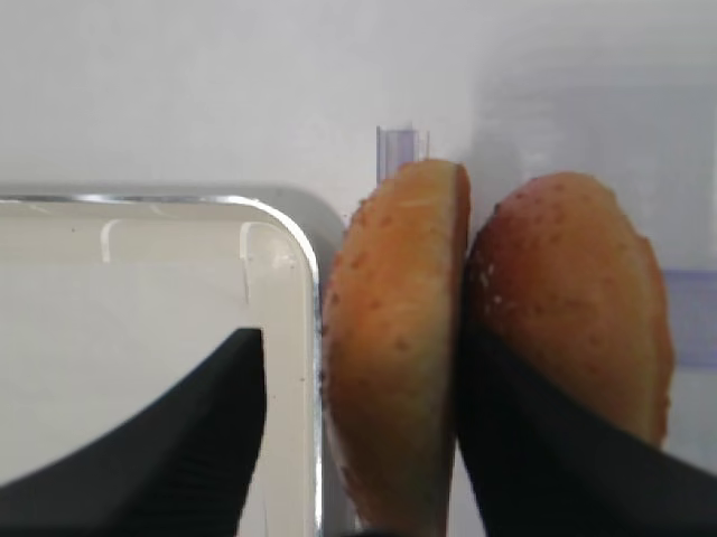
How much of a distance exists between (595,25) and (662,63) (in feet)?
0.08

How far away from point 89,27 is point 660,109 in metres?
0.21

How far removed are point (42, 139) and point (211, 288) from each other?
0.09 m

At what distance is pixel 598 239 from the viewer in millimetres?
112

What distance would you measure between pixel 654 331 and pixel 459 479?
0.13 m

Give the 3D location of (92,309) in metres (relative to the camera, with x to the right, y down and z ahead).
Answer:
(-0.110, 0.024, 0.224)

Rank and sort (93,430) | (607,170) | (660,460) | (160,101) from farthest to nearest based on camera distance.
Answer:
(93,430) → (160,101) → (607,170) → (660,460)

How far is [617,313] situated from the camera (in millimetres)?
105

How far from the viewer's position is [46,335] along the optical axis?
9.01 inches

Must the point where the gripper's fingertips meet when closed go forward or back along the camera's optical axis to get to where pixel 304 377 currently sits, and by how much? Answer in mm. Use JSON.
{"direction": "forward", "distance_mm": 91}

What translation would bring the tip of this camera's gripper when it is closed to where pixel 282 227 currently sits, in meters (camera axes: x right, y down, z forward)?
(-0.029, -0.034, 0.081)

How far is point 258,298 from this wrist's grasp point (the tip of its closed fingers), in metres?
0.10

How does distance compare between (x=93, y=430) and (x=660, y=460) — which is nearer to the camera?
(x=660, y=460)

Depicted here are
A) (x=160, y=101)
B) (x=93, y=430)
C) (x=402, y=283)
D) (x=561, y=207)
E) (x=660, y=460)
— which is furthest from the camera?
(x=93, y=430)

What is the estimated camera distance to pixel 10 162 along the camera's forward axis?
221mm

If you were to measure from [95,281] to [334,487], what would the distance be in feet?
0.41

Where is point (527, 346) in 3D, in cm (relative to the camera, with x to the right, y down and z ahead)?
(3.4, 2.0, 11.3)

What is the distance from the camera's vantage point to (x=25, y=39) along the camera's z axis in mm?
213

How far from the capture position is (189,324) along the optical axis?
0.716 feet

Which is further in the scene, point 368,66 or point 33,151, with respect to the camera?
point 33,151

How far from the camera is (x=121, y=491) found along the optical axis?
61 millimetres

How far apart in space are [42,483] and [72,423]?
0.20m

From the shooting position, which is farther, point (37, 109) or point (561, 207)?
point (37, 109)

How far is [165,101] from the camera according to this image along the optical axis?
20.9 centimetres

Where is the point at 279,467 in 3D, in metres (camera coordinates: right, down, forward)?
(-0.033, 0.087, 0.221)

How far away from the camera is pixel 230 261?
21.2cm

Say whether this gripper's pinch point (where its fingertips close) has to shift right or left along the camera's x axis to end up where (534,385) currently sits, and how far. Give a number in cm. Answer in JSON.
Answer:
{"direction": "right", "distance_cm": 2.9}
